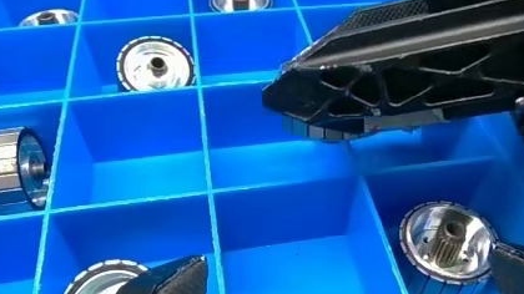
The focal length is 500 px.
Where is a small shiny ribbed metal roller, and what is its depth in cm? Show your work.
Location: (4, 165)
Endpoints: (3, 130), (3, 207)
Size in the image = 207 - 130 = 77 px
True size ≈ 2.8 cm
Distance = focal length · true size / size in the image = 500 · 2.8 / 77 = 18.2 cm
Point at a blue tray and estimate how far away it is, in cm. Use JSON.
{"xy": [165, 176], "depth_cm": 21.5}
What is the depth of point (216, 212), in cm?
17.3
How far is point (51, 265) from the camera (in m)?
0.152
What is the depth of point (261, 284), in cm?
18.8
